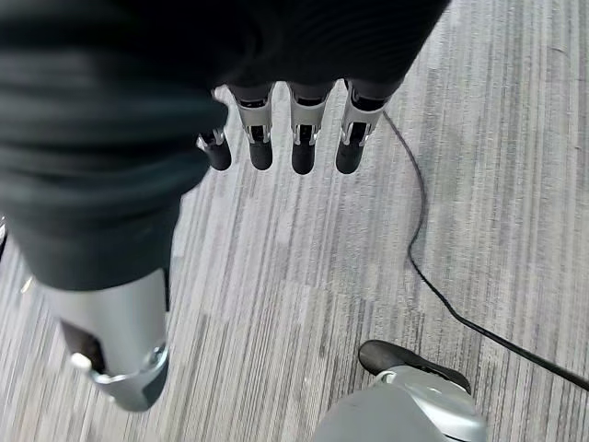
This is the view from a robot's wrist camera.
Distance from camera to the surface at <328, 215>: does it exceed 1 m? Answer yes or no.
No
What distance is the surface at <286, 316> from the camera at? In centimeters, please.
63.6 cm
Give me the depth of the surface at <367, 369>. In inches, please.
22.3 in
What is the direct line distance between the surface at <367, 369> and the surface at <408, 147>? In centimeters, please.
45.2 cm
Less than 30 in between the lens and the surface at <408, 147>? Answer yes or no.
Yes
